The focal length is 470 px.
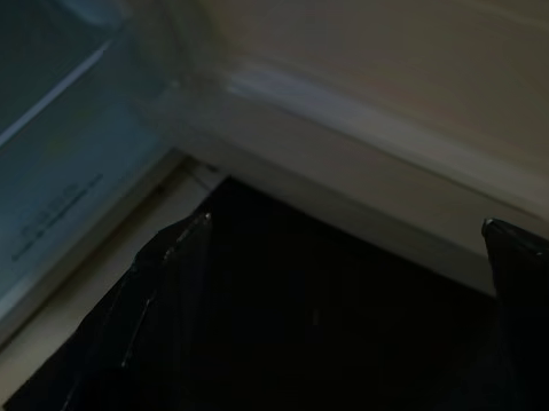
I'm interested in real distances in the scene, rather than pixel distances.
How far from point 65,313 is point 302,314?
254 millimetres

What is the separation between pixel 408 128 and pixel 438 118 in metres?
0.024

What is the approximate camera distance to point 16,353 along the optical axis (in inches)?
20.16

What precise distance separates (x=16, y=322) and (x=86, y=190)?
0.156 metres

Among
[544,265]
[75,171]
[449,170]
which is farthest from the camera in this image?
[75,171]

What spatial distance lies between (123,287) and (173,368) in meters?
0.018

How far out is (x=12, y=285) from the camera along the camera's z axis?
477 mm

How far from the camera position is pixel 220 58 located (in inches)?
13.90

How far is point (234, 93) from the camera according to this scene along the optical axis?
0.353m

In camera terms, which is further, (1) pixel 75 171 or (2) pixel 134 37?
(1) pixel 75 171

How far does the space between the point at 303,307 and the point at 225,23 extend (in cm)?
27.8

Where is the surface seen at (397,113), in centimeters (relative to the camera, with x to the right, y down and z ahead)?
(8.1, -6.0, 30.0)

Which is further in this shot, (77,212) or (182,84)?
(77,212)

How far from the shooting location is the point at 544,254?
8.1 cm

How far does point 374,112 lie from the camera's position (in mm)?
308

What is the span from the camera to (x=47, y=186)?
1.420ft

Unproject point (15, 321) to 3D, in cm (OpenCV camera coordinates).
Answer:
(-26.1, 11.6, 49.7)

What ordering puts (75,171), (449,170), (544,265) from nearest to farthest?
(544,265) < (449,170) < (75,171)

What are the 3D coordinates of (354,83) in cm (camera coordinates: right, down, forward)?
(5.2, -8.0, 29.7)

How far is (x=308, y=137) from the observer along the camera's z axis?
13.21 inches

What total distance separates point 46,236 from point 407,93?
371 millimetres

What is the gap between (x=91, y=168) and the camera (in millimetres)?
461

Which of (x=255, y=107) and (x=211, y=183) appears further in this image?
(x=211, y=183)
